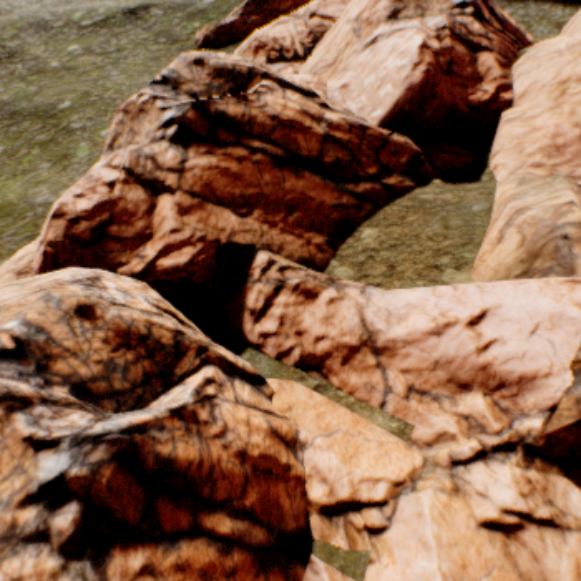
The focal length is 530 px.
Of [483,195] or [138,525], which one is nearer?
[138,525]

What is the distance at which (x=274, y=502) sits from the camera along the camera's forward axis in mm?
12851

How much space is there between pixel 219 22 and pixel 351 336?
43.0 m

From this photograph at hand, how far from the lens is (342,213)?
22388mm

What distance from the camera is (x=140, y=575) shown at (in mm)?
9745

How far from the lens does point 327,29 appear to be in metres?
39.3

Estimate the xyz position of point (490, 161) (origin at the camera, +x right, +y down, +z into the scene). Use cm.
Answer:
(909, -591, 2482)

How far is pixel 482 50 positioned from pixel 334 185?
12059mm

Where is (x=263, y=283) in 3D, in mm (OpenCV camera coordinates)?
(-1042, -279, 19158)

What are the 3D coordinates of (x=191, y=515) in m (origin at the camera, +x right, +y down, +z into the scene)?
(-2.11, 4.74, 11.14)

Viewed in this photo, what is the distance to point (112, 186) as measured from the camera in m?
21.0

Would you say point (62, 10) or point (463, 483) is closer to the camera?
point (463, 483)

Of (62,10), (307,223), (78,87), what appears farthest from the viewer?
(62,10)

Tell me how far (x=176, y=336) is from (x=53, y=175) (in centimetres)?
2174

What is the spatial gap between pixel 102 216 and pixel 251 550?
13.5 meters

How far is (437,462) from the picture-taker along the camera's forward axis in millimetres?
13799

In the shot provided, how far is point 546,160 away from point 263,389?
15.6 metres

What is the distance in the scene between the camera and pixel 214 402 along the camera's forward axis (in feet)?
43.7

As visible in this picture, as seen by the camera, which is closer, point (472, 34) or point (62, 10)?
point (472, 34)

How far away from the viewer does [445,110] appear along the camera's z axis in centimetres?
2558

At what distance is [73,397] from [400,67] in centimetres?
2128

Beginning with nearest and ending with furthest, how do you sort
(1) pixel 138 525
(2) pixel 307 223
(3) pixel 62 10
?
1. (1) pixel 138 525
2. (2) pixel 307 223
3. (3) pixel 62 10

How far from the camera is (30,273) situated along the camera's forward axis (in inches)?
942
